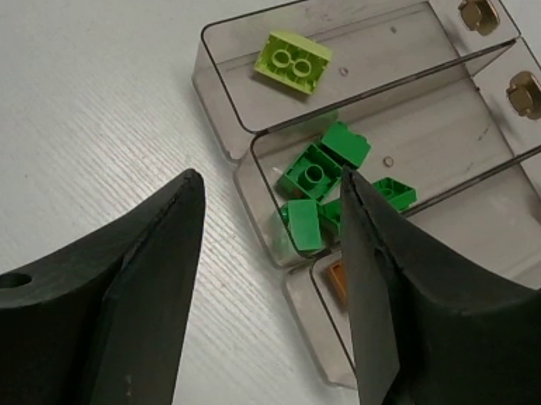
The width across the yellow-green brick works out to 4.7 cm.
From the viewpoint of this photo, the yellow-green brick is 39.3 cm away.
